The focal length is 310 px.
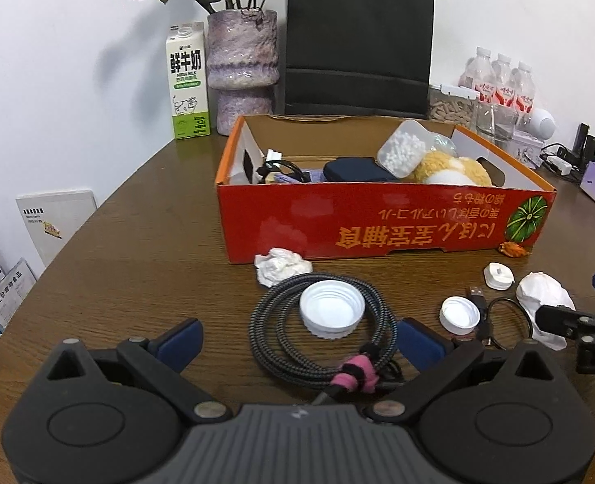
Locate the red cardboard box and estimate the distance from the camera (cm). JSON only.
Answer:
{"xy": [385, 229], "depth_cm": 23.3}

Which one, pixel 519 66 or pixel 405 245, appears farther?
pixel 519 66

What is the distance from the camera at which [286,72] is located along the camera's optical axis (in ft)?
1.531

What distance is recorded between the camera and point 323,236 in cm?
23.2

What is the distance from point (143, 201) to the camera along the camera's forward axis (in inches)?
13.46

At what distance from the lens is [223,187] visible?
0.660 feet

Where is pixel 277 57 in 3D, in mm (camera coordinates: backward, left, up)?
(-483, 38, 336)

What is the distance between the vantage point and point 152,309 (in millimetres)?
204

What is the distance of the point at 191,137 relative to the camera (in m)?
0.553

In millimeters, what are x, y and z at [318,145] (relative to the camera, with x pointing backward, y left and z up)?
(-419, -29, 137)

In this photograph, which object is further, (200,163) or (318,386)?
(200,163)

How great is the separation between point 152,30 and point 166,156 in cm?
34.0

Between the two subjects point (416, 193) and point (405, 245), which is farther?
point (405, 245)

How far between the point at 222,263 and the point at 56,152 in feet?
2.682

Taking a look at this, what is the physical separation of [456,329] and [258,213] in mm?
160

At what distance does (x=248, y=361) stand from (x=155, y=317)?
7.8 cm

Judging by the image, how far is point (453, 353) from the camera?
0.082 meters

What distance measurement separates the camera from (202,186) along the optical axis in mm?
370

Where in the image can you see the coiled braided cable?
[279,340]
